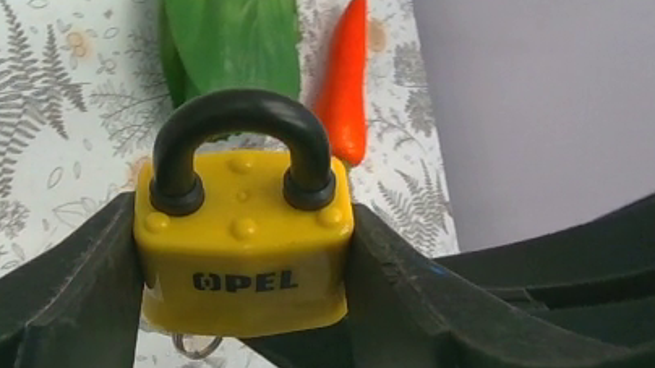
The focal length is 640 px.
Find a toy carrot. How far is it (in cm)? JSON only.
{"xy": [341, 101], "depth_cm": 45.0}
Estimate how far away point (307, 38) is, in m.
0.48
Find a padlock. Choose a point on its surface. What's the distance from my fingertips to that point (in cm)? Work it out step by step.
Where the fingertips would meet: pixel (245, 217), depth ≈ 14.9 cm
Padlock: pixel (240, 231), depth ≈ 12.2 cm
Ahead = object depth − fingertip depth = 12.2 − 14.9 = -2.7 cm
Right of the fingertips ≈ -0.1 cm
Down from the fingertips ≈ -0.1 cm
Total distance = √(ahead² + right² + down²) = √((-2.7)² + (-0.1)² + (-0.1)²) = 2.7 cm
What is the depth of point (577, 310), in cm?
15.6
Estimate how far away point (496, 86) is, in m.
0.59
